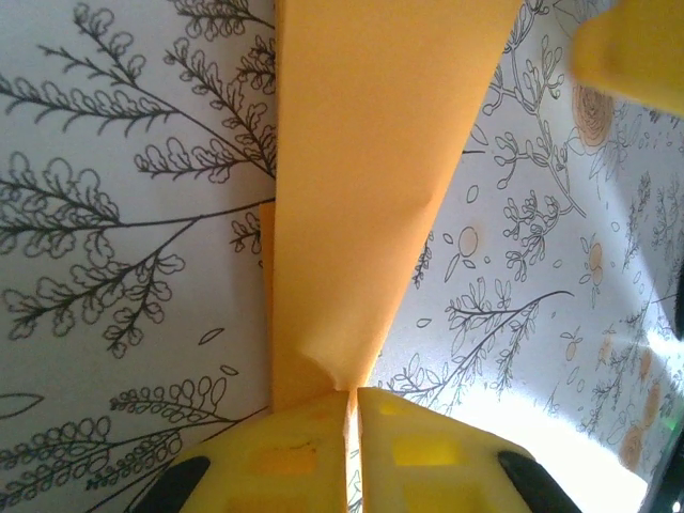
Which is further off, the paper plane at x=363, y=160 or the spot at x=643, y=479?
Answer: The spot at x=643, y=479
How much is the distance from the spot at x=643, y=479 to the paper plane at x=363, y=160? In m, please.
Answer: 0.304 m
What's the camera's distance to the spot at x=603, y=444? In m, please.
Answer: 0.209 m
By how much does the camera's distance to the spot at x=633, y=160 exceed its distance to the spot at x=166, y=158? In m, please.
Answer: 0.131 m
Checking: how far is the spot at x=335, y=21 from my camera right now? In m, please.
Answer: 0.073 m
